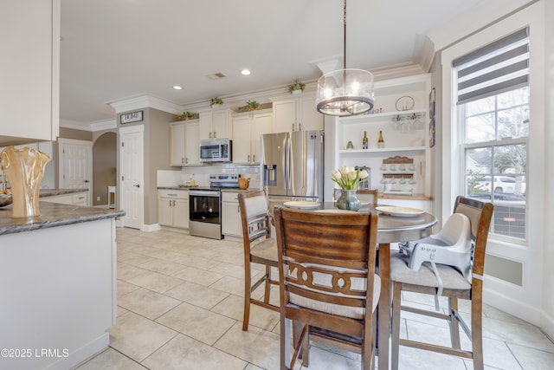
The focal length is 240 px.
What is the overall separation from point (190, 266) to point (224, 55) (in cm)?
270

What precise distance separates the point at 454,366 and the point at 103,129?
28.2ft

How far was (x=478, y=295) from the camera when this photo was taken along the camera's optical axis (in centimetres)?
115

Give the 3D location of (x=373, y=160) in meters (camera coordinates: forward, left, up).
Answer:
(3.55, -1.45, 0.36)

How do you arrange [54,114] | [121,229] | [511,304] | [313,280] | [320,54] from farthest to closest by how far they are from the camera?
[121,229] > [320,54] > [511,304] > [54,114] > [313,280]

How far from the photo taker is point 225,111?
4387 millimetres

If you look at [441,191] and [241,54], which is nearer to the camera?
[441,191]

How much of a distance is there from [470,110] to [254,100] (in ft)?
10.5

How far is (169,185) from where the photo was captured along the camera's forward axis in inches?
199

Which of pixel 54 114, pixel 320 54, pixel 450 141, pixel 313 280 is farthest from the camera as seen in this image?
pixel 320 54

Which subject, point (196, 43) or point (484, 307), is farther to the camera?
point (196, 43)

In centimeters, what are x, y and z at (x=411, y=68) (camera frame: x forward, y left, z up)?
(321, -183, 159)

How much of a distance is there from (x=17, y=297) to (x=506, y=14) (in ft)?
12.3

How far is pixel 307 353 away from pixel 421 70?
3559 mm

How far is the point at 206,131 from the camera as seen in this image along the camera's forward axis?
4574mm

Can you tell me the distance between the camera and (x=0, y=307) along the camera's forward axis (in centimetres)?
109

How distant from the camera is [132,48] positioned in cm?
289

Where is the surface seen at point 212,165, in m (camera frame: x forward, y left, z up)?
(4.83, 1.32, 0.41)

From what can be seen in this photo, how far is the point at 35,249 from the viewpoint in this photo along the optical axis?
48.0 inches

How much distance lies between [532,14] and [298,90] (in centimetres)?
248

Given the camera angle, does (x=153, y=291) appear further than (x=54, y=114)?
Yes

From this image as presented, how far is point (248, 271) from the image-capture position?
165 cm

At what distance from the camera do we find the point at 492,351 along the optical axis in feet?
4.90
